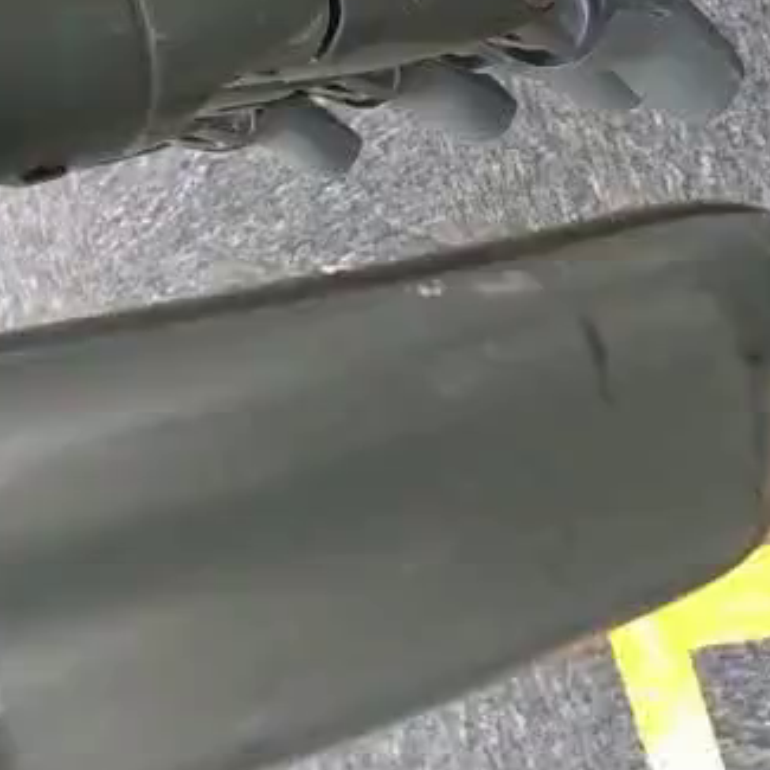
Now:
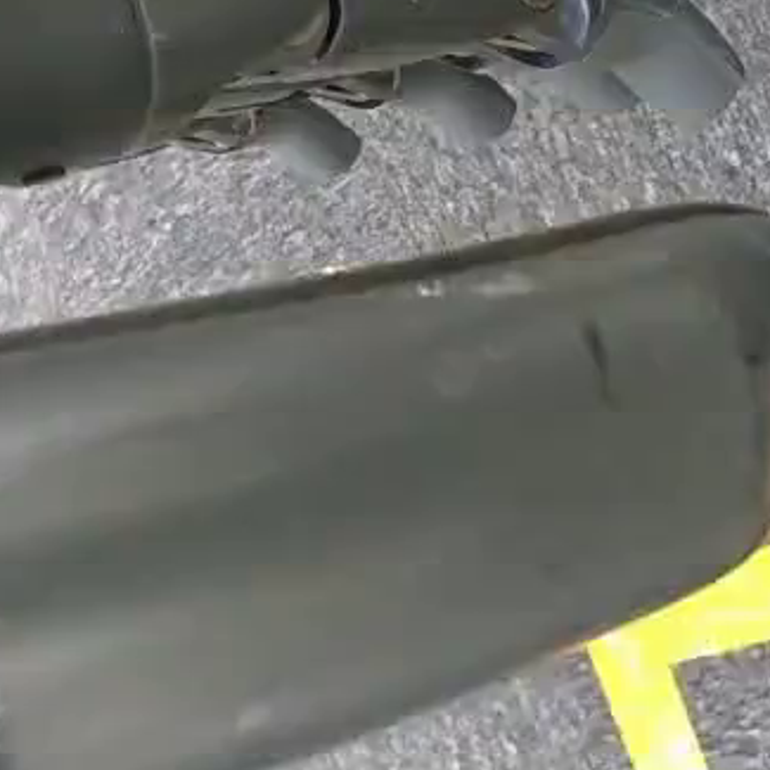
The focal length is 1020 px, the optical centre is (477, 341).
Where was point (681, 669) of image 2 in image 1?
[700, 655]
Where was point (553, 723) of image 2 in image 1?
[564, 698]
